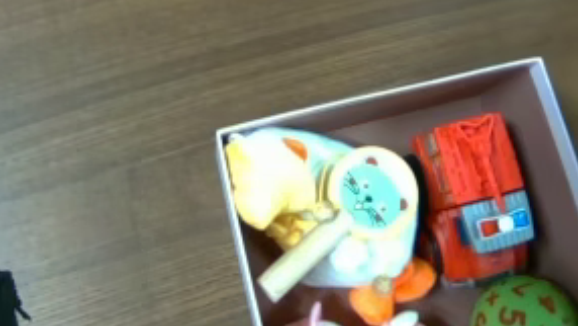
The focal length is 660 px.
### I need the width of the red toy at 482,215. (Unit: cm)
I'd put it at 5.5 cm.

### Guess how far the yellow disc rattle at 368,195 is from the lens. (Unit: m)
The camera is 0.351 m from the yellow disc rattle at 368,195.

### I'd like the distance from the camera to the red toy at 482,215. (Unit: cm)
About 36.9 cm from the camera.

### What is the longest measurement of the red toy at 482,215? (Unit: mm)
I'd put the red toy at 482,215 at 93 mm.

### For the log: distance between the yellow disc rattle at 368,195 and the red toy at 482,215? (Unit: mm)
It comes to 68 mm.

